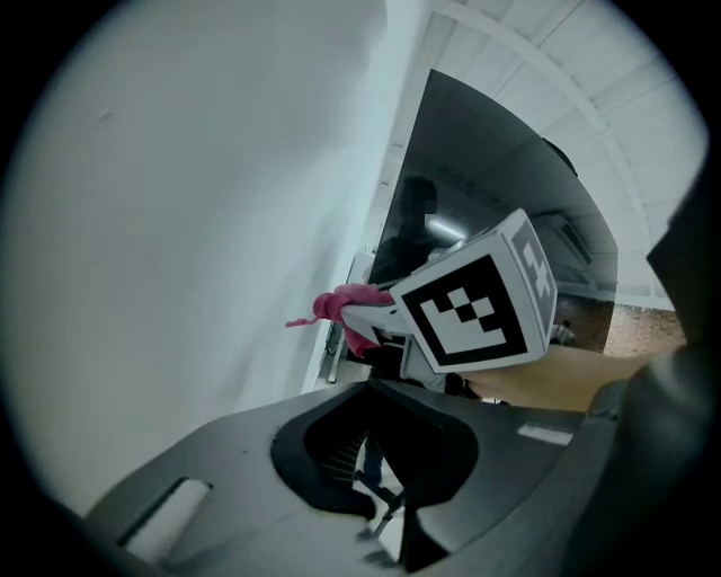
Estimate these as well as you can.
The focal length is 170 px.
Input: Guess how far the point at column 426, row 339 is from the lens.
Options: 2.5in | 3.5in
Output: 3.5in
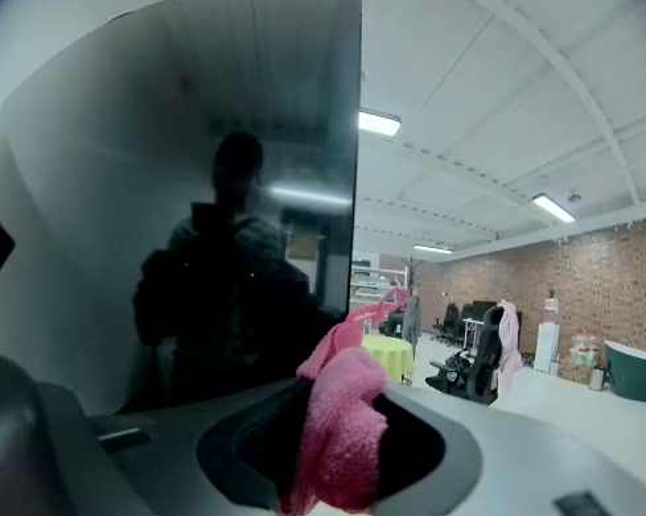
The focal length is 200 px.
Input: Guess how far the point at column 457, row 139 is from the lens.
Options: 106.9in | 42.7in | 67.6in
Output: 67.6in
